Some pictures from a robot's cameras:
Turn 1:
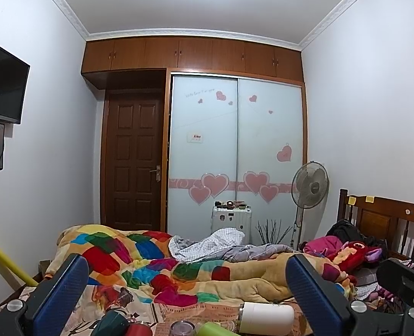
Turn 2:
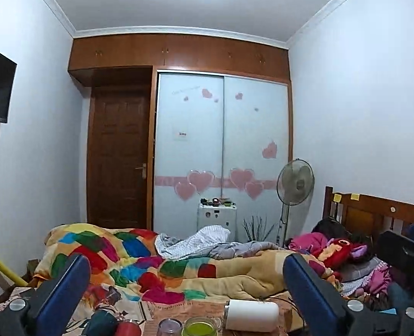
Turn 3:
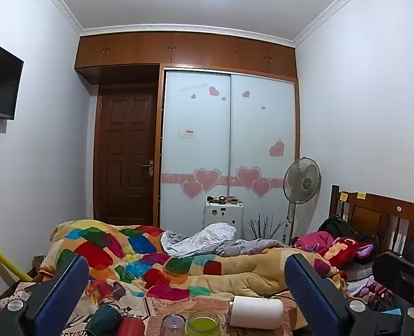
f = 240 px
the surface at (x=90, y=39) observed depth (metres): 2.25
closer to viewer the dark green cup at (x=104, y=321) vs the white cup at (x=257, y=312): dark green cup
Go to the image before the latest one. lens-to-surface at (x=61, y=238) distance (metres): 0.96
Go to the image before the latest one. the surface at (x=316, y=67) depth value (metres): 2.00
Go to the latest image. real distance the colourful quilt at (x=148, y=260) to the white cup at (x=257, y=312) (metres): 0.70
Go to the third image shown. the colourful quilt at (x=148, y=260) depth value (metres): 1.05
